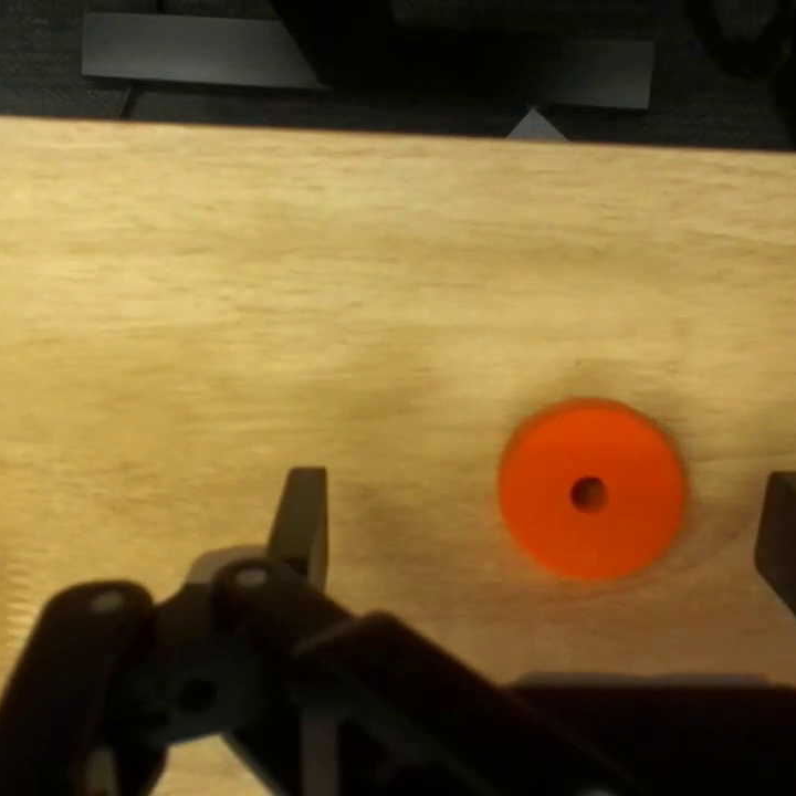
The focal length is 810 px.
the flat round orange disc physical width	4cm.
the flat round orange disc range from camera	16cm.
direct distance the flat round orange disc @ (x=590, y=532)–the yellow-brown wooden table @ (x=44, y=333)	13cm.
